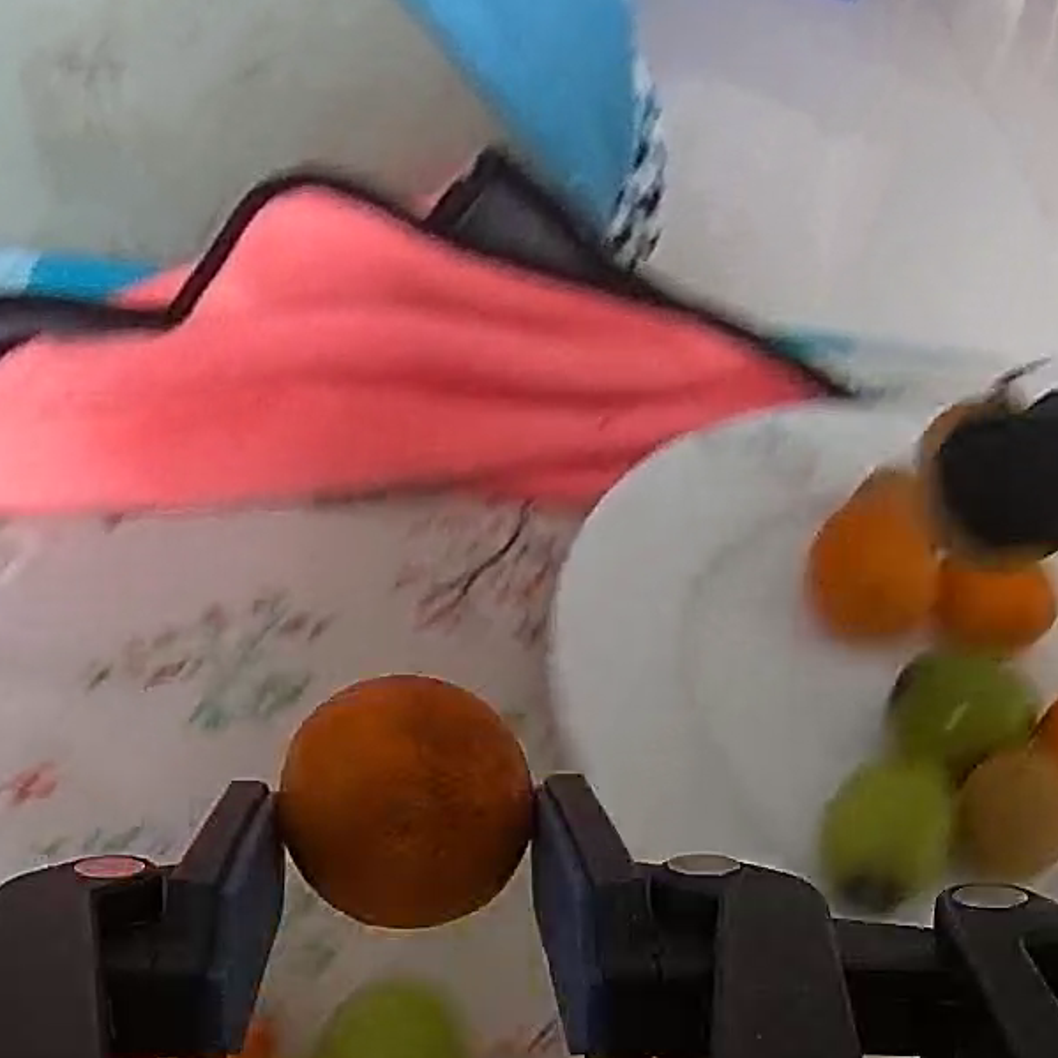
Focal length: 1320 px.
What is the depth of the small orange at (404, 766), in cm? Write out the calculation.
Actual size: about 2.8 cm
Endpoints: (404, 675), (404, 928)
Size in the image = 928 - 675 = 253 px
Distance = focal length * actual size / size in the image = 1320 * 2.8 / 253 = 14.6 cm
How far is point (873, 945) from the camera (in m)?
0.096
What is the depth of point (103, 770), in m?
0.274
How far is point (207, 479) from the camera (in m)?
0.339
